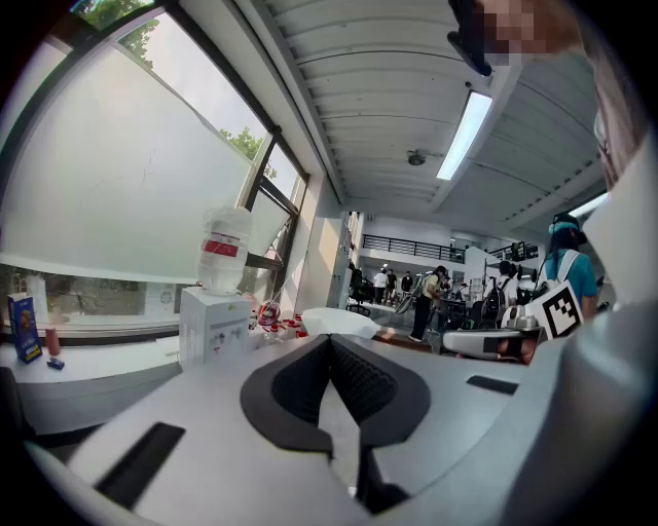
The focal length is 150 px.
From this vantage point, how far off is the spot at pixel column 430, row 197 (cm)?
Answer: About 259.8 cm.
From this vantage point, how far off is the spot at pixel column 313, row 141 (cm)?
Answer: About 168.3 cm.
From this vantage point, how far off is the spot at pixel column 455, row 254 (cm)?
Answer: About 377.4 cm.
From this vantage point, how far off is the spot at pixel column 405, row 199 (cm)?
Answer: About 294.9 cm.
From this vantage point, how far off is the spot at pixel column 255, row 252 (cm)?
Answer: About 171.9 cm.
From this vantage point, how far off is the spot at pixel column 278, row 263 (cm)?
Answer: About 196.7 cm.
